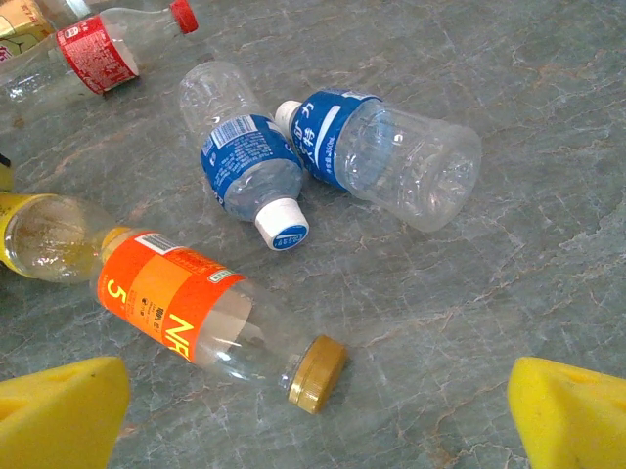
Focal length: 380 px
(1) Suppose each object is pasted where the other one was. Is the orange label at [157, 283] now to the right or left of the gold cap at [323, 363]?
Solution: right
(2) Reading the image from its top edge downward, does the red-and-white label at [85, 44] come after the gold cap at [323, 363]?
Solution: no
(3) Suppose the red-and-white label at [85, 44] and the orange label at [157, 283] were shifted, keeping their distances from the camera, so it looked straight through both. Which would be at the back, the orange label at [157, 283] or the red-and-white label at [85, 44]?
Solution: the red-and-white label
(4) If I nudge the gold cap at [323, 363] away from the orange label at [157, 283], which way does it travel in the photo, left or right?
Solution: right
(5) Would an on-camera flash light the orange label at [157, 283] less strongly than the red-and-white label at [85, 44]?
Solution: no
(6) To slide the red-and-white label at [85, 44] away from the centre of the photo, which side of it should I push, left or right?
Solution: right
